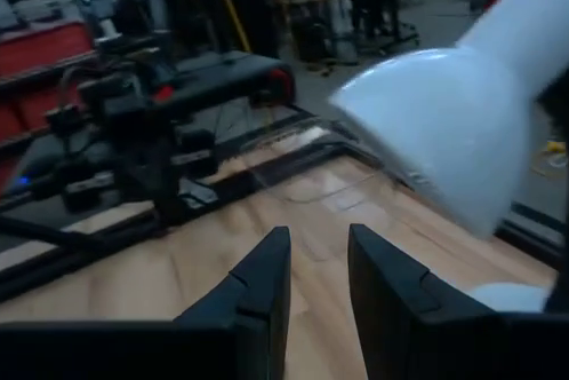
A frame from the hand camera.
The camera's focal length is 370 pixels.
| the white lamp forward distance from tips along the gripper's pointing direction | 10 cm |
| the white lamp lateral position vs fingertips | right: 8 cm |
